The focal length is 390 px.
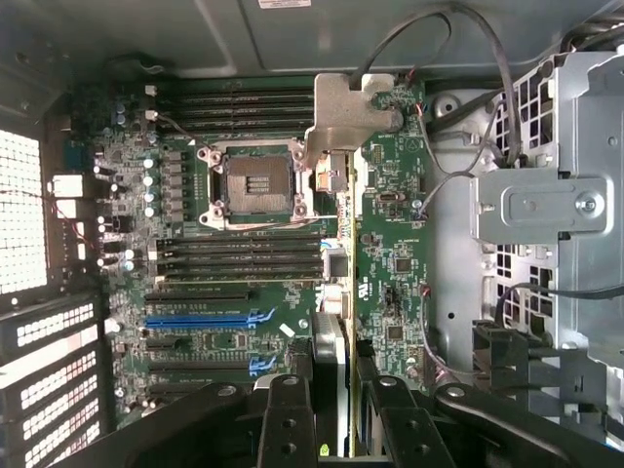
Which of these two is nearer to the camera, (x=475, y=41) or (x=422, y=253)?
(x=475, y=41)

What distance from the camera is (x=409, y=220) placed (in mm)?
329

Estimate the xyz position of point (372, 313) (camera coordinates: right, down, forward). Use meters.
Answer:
(0.054, 0.065, 0.332)

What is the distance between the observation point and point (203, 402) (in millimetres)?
94

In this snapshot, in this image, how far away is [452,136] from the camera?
0.34 metres

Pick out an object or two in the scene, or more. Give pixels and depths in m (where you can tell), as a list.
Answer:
- case wall [336,37]: 0.264 m
- motherboard [390,245]: 0.330 m
- white sticker [284,5]

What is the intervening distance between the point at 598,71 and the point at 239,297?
0.29 m

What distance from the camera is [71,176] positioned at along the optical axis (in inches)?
11.97

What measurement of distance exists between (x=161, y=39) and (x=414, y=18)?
17.0cm

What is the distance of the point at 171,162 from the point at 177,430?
28.1cm

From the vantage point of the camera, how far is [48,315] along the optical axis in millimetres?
271

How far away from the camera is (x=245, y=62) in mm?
304

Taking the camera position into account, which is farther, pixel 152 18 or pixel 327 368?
pixel 152 18

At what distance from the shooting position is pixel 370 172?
1.077 ft

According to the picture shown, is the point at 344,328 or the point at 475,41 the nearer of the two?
the point at 344,328

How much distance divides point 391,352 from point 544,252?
0.15 m

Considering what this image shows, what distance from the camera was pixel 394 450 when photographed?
74mm

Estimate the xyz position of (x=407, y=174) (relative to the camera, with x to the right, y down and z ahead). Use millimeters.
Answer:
(82, -55, 327)
